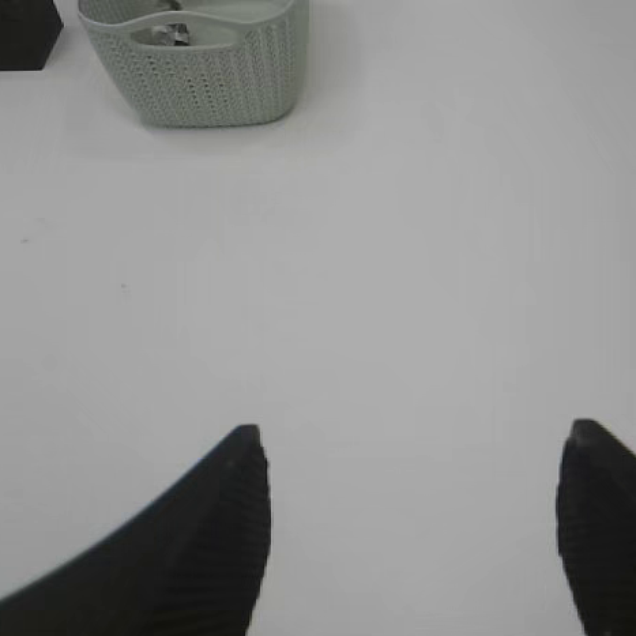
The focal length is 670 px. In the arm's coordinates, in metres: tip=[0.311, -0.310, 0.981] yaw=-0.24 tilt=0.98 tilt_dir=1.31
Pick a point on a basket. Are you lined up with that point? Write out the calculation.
Basket: at (203, 61)
Spot straight below the gripper: (394, 611)
Error right in the image ≈ -0.128 m
Error up in the image ≈ 0.339 m
Image right, in the arm's axes = (cos(yaw), sin(yaw)) = (cos(-0.24), sin(-0.24)) = (0.971, -0.238)
Image up, in the arm's axes = (-sin(yaw), cos(yaw)) = (0.238, 0.971)
Move = error right × image right + error up × image up = -0.128 × (0.971, -0.238) + 0.339 × (0.238, 0.971) = (-0.044, 0.360) m
New position = tip + move = (0.311, -0.310) + (-0.044, 0.360) = (0.267, 0.050) m
Distance to move = √((-0.044)² + 0.360²) = 0.363 m
Lined up (within 0.02 m)? 0.363 ≥ 0.02, so no
